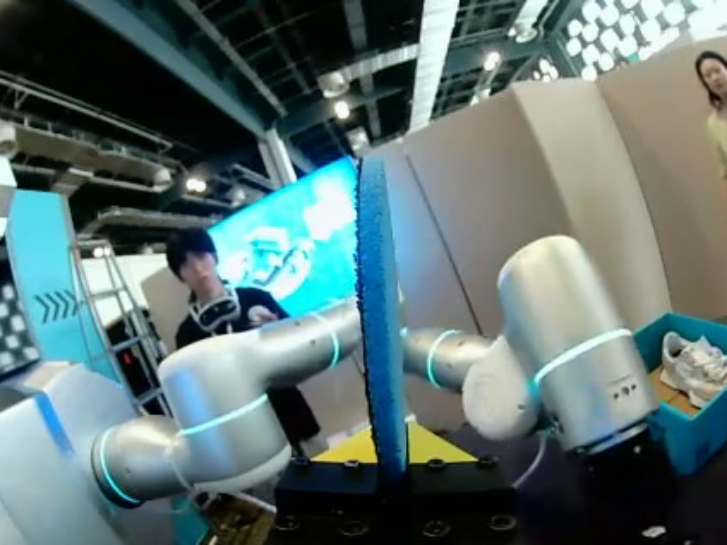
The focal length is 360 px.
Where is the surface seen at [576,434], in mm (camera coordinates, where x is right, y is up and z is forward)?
(162, -124, 221)

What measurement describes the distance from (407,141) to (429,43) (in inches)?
158.29

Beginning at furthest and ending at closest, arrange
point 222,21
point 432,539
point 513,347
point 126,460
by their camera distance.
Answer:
1. point 222,21
2. point 126,460
3. point 513,347
4. point 432,539

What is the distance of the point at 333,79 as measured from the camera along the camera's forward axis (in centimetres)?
529.2

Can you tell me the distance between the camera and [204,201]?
20.827 feet

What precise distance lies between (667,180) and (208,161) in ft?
21.23

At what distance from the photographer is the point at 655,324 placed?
70.1 cm

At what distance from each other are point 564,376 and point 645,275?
2.10 m

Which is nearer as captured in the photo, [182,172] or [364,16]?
[364,16]

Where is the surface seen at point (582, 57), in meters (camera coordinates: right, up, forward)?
(3.449, 3.619, 4.339)

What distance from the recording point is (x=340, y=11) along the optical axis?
422.4 cm

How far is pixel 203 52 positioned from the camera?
161.35 inches

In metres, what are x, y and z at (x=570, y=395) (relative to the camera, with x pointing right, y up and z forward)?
(0.157, -0.093, 0.232)

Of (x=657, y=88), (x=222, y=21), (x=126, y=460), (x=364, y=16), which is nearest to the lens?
(x=126, y=460)

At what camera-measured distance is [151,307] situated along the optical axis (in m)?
2.37

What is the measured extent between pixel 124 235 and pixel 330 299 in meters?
5.48

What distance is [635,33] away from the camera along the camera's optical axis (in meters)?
3.20

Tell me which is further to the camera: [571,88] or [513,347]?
[571,88]

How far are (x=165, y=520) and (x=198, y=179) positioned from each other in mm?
6364

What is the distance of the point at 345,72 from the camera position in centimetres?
520.5

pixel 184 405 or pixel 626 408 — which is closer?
pixel 626 408

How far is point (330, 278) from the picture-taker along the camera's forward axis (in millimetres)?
1811

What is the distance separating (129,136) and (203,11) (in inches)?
87.45
